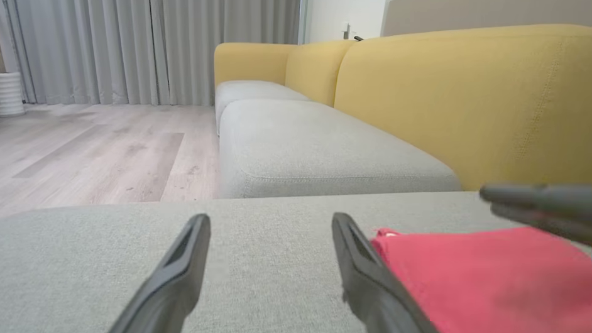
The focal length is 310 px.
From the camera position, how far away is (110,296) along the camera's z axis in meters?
0.225

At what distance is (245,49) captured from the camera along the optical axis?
2.807 m

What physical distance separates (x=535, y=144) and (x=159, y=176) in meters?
1.410

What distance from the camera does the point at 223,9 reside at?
3338mm

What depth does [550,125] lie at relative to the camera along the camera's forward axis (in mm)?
684

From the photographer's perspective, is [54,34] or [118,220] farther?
[54,34]

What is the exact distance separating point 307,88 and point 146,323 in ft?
7.066

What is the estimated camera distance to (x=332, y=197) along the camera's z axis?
46.0cm

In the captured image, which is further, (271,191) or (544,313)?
(271,191)

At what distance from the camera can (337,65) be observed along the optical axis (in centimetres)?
170.5

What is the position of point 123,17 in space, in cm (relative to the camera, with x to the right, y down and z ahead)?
(-176.7, -153.6, 311.7)

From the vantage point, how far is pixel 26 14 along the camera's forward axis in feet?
9.450

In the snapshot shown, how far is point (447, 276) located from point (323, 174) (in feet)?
1.441

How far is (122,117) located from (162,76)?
90.5 centimetres

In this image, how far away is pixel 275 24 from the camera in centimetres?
352.6

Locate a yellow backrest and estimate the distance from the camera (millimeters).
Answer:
[483, 97], 790 millimeters

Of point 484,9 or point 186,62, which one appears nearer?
point 484,9

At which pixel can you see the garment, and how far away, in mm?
[513,298], 216 mm

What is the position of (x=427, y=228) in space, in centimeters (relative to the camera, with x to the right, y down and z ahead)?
(15.4, 7.3, 36.9)
